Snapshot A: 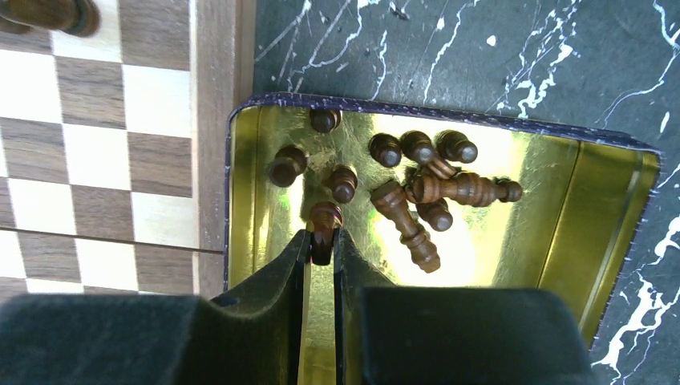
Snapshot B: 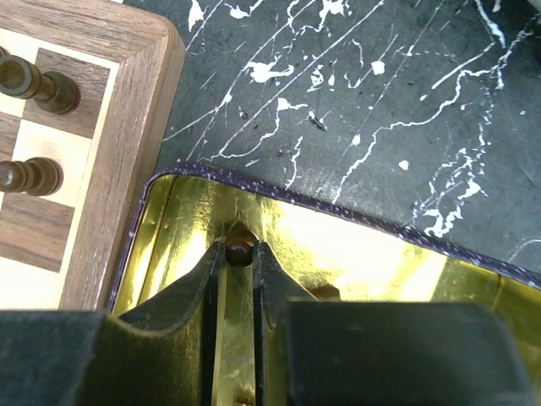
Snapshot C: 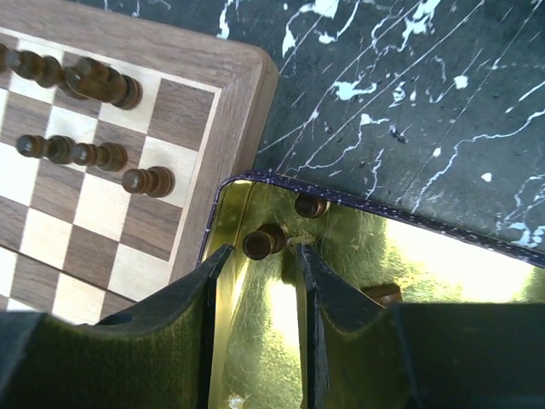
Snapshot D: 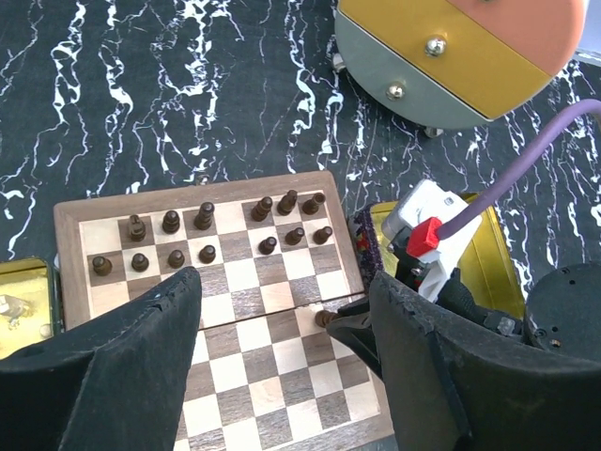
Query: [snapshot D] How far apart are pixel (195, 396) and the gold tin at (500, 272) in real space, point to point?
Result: 37 cm
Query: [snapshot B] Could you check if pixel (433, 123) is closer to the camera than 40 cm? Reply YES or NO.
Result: YES
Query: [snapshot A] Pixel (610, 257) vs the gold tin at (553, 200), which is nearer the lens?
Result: Pixel (610, 257)
